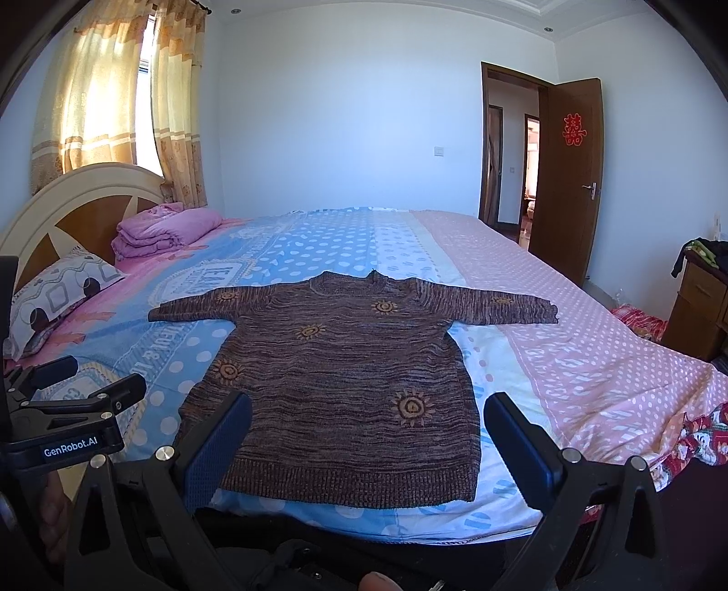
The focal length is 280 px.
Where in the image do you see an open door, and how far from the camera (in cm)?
(x=569, y=172), 185.7 cm
